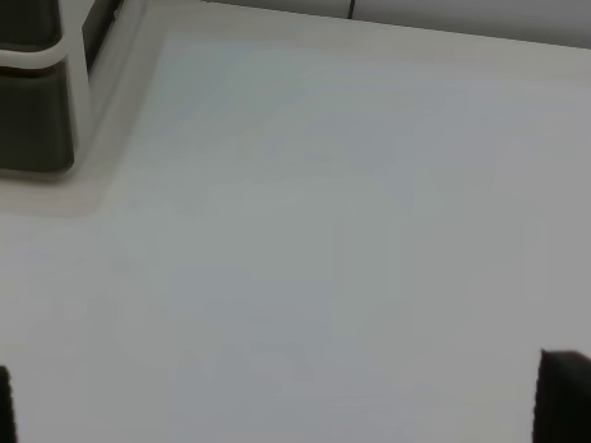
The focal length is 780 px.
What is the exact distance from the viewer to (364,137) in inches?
22.22

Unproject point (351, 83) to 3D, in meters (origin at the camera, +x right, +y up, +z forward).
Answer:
(0.044, 0.107, 0.606)

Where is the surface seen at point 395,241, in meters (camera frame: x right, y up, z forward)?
(0.063, -0.013, 0.500)

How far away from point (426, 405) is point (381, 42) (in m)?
0.333

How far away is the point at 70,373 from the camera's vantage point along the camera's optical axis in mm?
410

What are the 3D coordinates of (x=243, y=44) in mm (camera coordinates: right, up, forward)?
(-42, 144, 628)

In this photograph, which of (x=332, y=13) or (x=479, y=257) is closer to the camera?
(x=479, y=257)

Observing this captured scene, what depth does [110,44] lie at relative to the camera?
584 millimetres

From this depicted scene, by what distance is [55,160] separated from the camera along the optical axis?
486mm

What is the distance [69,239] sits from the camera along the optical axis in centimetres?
46.8

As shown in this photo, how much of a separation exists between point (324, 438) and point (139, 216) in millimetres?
181

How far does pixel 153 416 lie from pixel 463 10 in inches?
18.09

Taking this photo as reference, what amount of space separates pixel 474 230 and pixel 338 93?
0.155 m

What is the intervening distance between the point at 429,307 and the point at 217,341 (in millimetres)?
128

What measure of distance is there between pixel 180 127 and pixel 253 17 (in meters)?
0.157

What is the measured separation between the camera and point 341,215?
1.673 ft

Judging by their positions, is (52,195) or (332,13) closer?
(52,195)

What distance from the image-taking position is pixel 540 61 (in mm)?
653

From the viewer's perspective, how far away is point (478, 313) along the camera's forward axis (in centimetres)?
47.0

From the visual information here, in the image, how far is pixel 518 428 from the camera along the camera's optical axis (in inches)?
16.71
